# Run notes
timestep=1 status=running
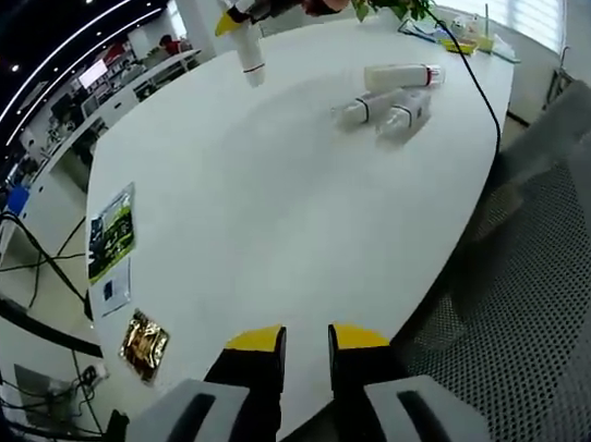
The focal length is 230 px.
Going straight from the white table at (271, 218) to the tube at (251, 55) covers 28.0 centimeters.
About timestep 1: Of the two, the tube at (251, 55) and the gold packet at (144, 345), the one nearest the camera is the gold packet.
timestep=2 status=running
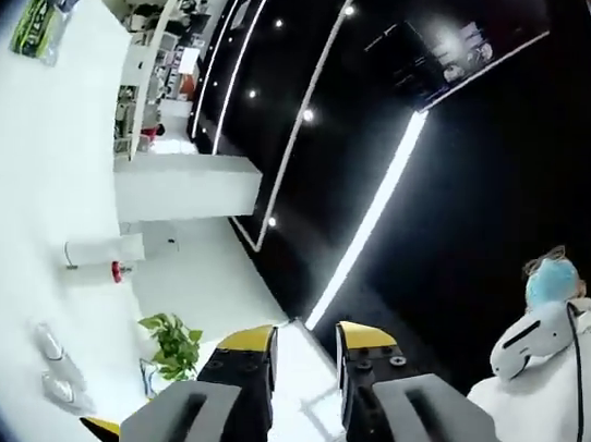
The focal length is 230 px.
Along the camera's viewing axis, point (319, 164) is 269.5 centimeters out.
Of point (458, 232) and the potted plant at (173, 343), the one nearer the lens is the potted plant at (173, 343).
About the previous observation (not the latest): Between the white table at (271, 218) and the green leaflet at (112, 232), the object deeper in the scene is the green leaflet.
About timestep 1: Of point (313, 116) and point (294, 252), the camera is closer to point (294, 252).
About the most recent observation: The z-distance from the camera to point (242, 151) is 394.5 centimeters.
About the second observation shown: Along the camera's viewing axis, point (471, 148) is 139.0 centimeters out.
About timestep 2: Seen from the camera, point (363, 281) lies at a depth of 233.6 centimeters.
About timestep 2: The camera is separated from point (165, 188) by 251.6 centimeters.
